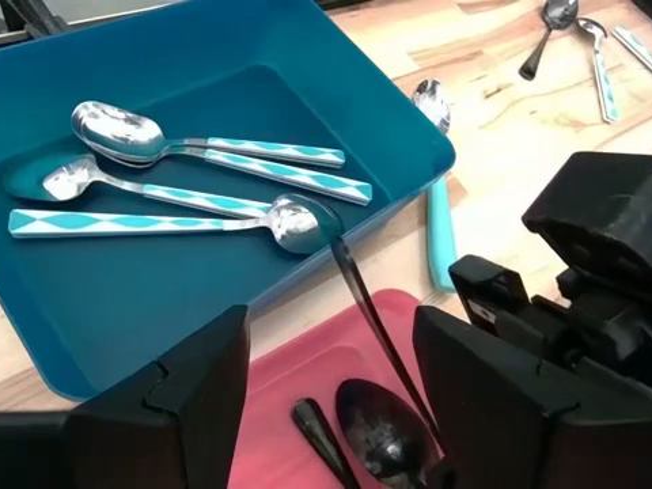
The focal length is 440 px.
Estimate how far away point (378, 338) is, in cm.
27.7
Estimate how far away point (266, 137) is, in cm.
32.9
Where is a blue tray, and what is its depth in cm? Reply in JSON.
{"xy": [235, 68], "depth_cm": 34.8}
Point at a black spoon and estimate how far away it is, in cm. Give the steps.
Position in the image: (386, 432)
Opposite edges: (359, 457), (412, 411)
Size in pixels = sqrt((412 - 359)**2 + (457 - 411)**2) = 70 px
Real size ~ 3.9 cm
Depth = focal length * real size / size in pixels = 440 * 3.9 / 70 = 24.5 cm
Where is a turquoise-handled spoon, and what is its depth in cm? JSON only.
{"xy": [53, 178], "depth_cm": 26.3}
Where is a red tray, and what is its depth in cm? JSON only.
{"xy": [334, 353], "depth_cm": 26.8}
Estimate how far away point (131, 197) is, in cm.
27.9
